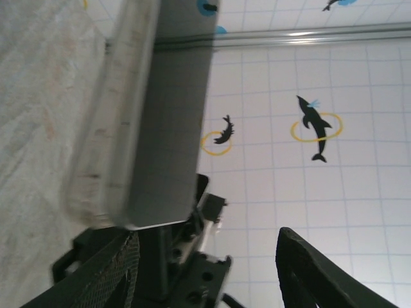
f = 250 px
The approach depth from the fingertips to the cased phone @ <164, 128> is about 4.6 cm.
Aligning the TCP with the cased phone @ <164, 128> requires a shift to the left.
